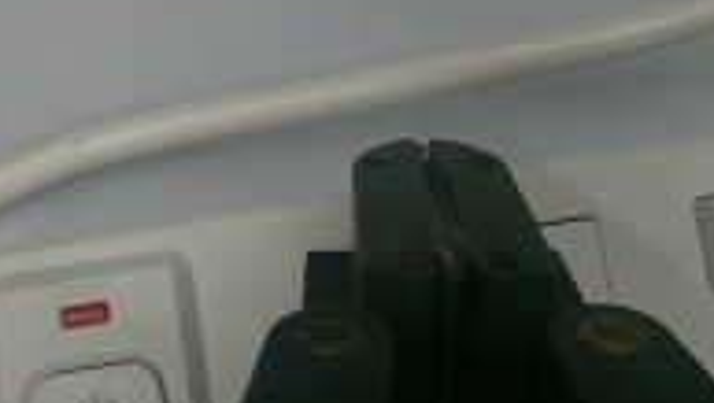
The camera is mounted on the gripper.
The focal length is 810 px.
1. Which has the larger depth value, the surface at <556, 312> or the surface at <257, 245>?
The surface at <257, 245>.
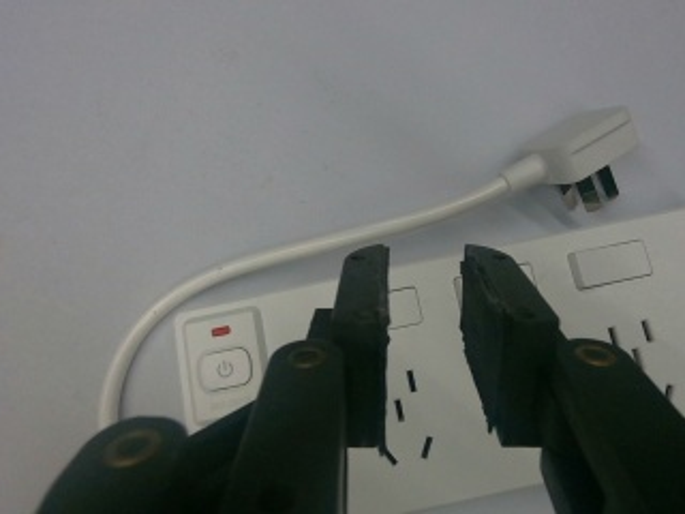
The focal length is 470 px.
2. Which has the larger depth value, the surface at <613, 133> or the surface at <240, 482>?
The surface at <613, 133>.
